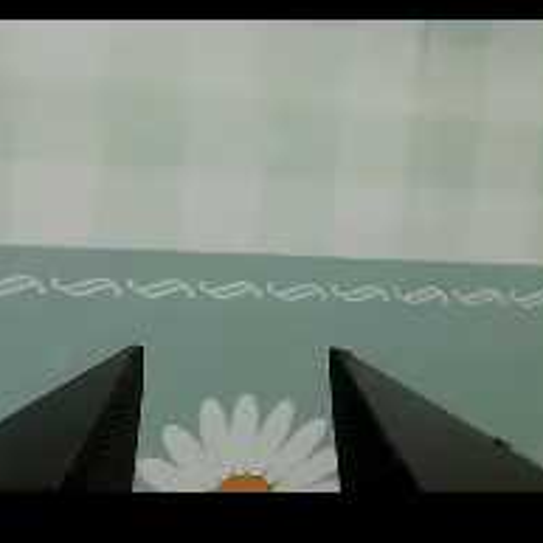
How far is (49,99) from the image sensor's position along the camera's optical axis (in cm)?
30.3

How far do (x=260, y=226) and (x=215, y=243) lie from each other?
24 millimetres

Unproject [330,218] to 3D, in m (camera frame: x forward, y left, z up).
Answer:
(0.342, -0.030, 0.027)

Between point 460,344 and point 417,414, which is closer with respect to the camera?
point 417,414

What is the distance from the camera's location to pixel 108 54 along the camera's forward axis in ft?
1.011

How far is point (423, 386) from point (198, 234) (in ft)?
0.477

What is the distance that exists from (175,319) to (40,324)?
63mm

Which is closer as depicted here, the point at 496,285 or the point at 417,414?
the point at 417,414

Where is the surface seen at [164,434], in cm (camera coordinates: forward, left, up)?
(32.8, 5.2, -7.9)

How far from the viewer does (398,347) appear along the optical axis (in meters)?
0.358

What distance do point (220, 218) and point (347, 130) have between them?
0.078m

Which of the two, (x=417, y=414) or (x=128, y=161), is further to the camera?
(x=128, y=161)

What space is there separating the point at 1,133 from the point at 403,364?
0.751 ft

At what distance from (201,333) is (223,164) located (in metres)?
0.083

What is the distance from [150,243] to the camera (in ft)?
1.048

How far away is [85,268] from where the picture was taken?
312 mm

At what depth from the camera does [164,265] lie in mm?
322

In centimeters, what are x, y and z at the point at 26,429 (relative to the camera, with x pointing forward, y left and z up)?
(8.4, 3.1, -2.0)

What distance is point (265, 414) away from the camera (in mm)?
341

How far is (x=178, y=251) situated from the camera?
0.323 metres

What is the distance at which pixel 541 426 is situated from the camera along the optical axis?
385 millimetres
